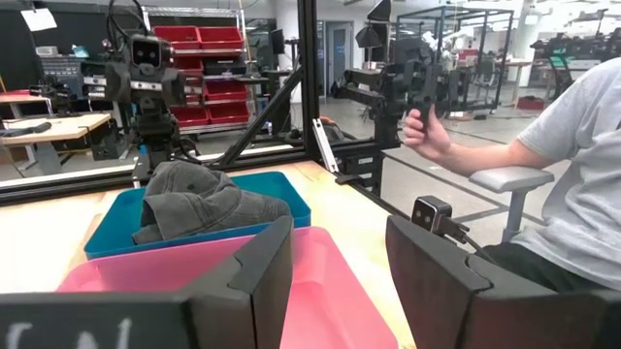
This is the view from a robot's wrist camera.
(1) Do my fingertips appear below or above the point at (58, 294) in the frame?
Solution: above
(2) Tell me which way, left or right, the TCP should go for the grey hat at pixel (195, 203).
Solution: left
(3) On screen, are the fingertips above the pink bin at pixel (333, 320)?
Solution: yes
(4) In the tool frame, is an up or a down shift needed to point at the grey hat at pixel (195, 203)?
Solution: down
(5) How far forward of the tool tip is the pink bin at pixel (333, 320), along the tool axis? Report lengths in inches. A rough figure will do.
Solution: 6
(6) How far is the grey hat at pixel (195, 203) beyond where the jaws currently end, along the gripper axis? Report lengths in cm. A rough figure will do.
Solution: 25
